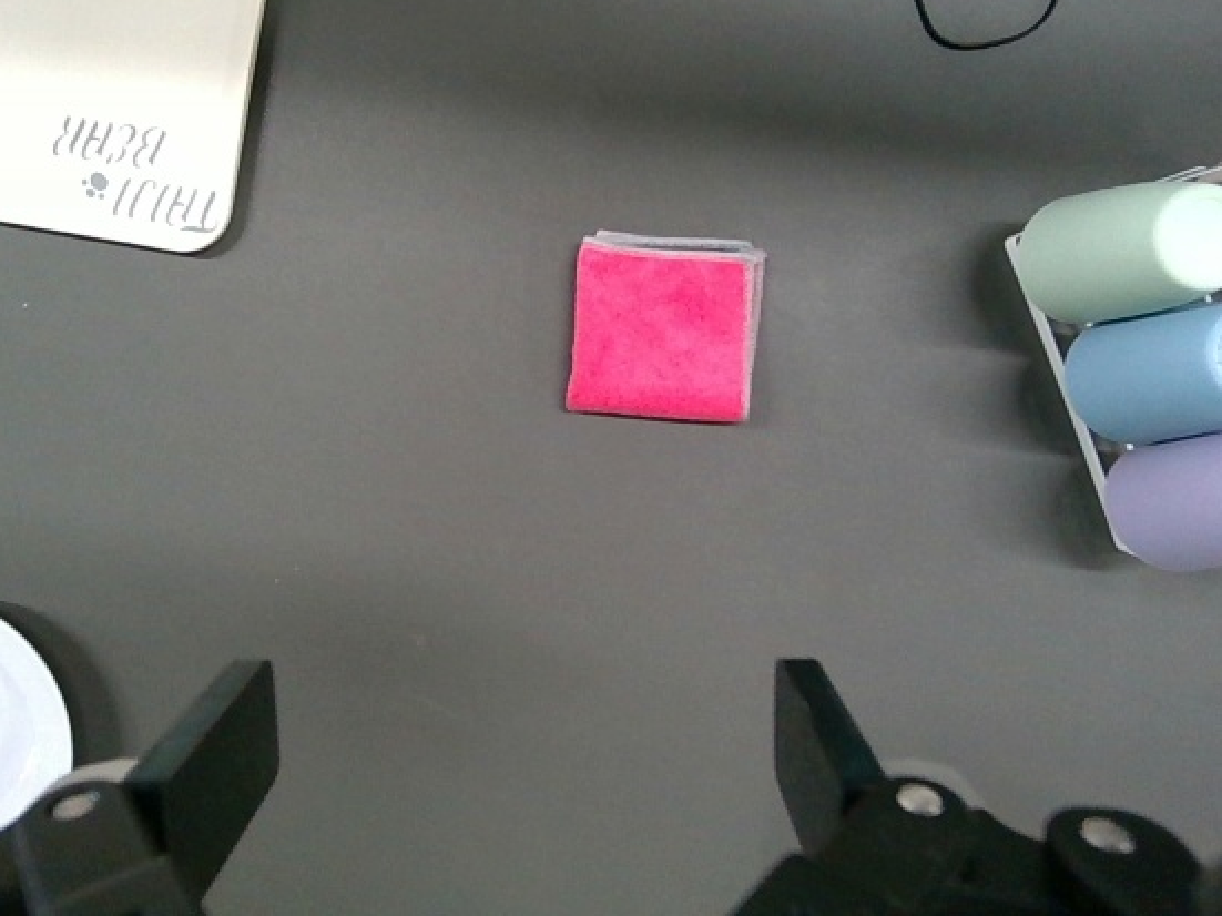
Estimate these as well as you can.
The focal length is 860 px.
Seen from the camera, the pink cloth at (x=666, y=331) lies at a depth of 57.5 cm.
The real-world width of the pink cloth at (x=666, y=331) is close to 12.3 cm.
